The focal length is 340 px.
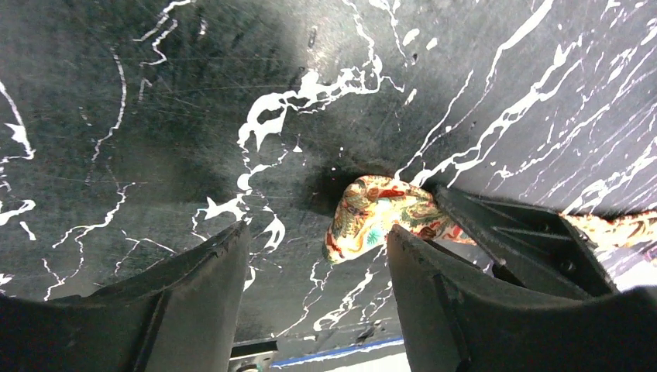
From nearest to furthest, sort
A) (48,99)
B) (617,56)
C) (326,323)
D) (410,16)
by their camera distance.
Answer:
(48,99)
(410,16)
(617,56)
(326,323)

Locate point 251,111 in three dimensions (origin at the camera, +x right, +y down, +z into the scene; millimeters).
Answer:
(-27, -30, 129)

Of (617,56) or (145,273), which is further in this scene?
(617,56)

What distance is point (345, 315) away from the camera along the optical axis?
12.15 inches

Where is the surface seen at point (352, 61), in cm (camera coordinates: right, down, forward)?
(1.1, -4.9, 12.9)

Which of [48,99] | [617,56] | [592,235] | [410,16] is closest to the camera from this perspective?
[48,99]

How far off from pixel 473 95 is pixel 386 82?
0.054 metres

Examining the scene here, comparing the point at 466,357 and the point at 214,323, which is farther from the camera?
the point at 214,323

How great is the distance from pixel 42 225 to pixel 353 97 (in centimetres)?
13.6

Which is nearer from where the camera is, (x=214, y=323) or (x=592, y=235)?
(x=214, y=323)

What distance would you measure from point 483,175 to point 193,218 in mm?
181

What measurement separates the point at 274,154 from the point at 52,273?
115 millimetres

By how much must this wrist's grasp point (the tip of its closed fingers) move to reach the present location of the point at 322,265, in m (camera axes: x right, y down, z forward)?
(0.003, 0.035, 0.080)

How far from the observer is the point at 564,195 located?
0.293m

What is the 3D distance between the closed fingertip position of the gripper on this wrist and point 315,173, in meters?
0.030

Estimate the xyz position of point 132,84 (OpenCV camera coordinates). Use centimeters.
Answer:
(-6.1, -3.4, 10.7)

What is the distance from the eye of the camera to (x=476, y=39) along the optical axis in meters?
0.142

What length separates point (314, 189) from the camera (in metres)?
0.173

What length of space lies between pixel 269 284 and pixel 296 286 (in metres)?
0.023

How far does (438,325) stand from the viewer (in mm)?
85

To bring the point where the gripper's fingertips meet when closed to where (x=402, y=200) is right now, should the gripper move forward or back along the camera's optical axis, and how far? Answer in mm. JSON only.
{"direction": "forward", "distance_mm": 28}

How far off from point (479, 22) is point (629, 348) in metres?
0.135

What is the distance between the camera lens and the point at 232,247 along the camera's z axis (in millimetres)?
122

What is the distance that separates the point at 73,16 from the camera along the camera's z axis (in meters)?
0.090

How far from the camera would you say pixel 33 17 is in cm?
8.7

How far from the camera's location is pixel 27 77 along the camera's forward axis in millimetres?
96

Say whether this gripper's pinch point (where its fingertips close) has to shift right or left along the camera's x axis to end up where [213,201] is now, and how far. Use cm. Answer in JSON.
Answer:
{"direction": "left", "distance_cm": 4.8}
